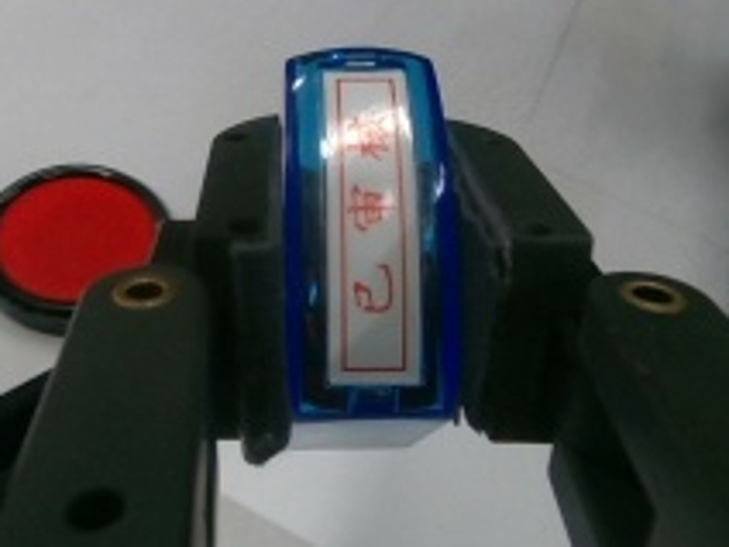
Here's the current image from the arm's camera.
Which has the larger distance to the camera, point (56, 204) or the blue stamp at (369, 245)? Point (56, 204)
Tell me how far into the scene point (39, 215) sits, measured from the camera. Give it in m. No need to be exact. 0.26 m
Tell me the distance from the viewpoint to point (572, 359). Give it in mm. 86 mm
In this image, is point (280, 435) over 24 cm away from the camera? No
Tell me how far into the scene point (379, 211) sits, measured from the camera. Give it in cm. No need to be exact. 10 cm
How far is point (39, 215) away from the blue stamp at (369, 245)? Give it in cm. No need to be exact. 20 cm
